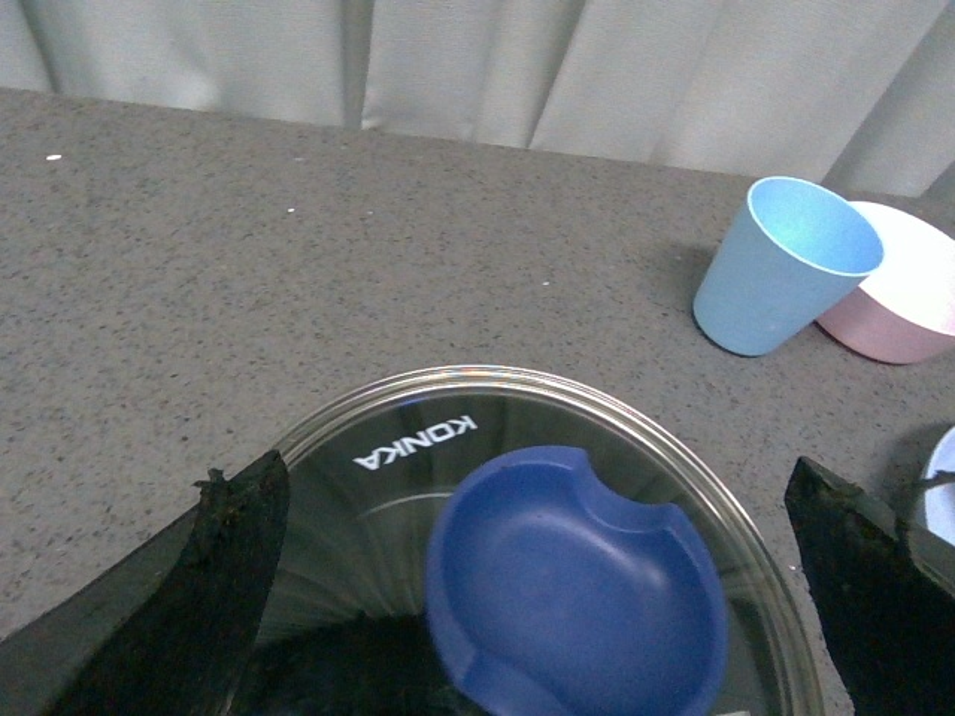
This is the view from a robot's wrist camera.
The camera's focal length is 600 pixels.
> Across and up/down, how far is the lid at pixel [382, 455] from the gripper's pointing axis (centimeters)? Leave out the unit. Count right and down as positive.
[-3.9, 4.6]
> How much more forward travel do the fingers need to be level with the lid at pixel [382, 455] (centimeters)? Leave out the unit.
6.3
